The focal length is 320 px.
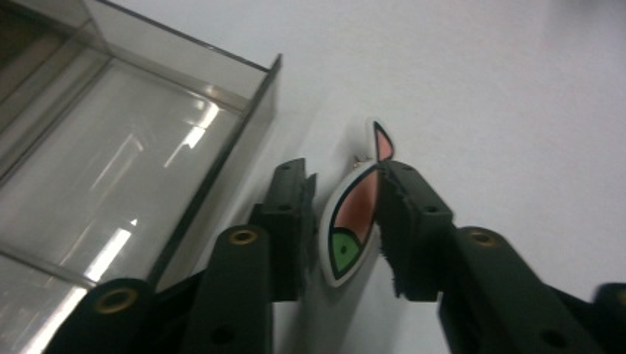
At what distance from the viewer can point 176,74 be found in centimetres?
12.6

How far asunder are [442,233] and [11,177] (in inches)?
5.07

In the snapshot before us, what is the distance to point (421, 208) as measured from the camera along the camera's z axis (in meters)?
0.071

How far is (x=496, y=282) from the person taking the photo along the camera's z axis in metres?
0.055

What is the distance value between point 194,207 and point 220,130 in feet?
0.163

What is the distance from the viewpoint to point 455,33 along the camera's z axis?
0.524 feet

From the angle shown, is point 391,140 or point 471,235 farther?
point 391,140

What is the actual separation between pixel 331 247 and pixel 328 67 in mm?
86

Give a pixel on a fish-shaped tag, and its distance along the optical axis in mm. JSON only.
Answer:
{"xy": [355, 214], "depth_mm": 89}

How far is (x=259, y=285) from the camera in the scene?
0.055 m

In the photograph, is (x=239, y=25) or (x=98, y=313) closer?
(x=98, y=313)

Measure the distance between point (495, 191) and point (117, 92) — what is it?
15.0 centimetres

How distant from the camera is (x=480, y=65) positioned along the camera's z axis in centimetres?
15.3

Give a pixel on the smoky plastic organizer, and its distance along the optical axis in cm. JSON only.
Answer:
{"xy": [222, 111], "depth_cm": 12.2}

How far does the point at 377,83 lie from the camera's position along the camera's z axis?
0.139 m

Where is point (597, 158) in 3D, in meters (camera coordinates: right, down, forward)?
(0.124, -0.008, 0.139)

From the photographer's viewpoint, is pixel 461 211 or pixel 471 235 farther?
pixel 461 211

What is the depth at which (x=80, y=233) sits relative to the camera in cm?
9.8

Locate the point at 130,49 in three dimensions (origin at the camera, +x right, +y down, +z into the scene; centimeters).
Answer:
(-7.1, -5.0, 12.4)
